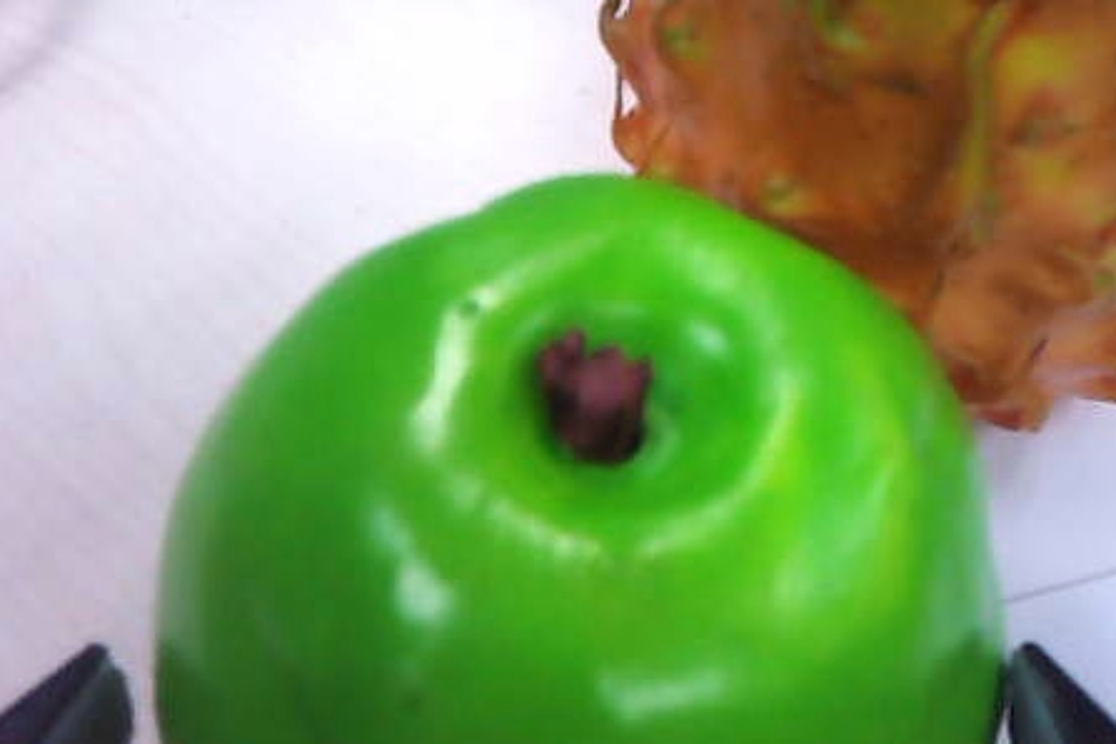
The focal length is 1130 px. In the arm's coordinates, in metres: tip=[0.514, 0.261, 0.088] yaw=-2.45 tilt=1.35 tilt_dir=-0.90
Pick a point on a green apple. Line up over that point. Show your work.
Green apple: pixel (582, 570)
Going straight down, the gripper lands at: (562, 658)
Offset right in the picture ≈ 0.001 m
Offset up in the picture ≈ -0.005 m, ignoring height (the point only appears above the landing spot because of the viewpoint)
Picture right, in the arm's axes = (cos(yaw), sin(yaw)) = (cos(-2.45), sin(-2.45)) = (-0.770, -0.638)
Picture up, in the arm's axes = (-sin(yaw), cos(yaw)) = (0.638, -0.770)
Move = offset right × picture right + offset up × picture up = 0.001 × (-0.770, -0.638) + (-0.005) × (0.638, -0.770) = (-0.004, 0.003) m
Goal = tip + move = (0.514, 0.261) + (-0.004, 0.003) = (0.510, 0.264) m
Length of the move = √((-0.004)² + 0.003²) = 0.005 m
Lined up already (within 0.02 m)? 0.005 < 0.02, so yes
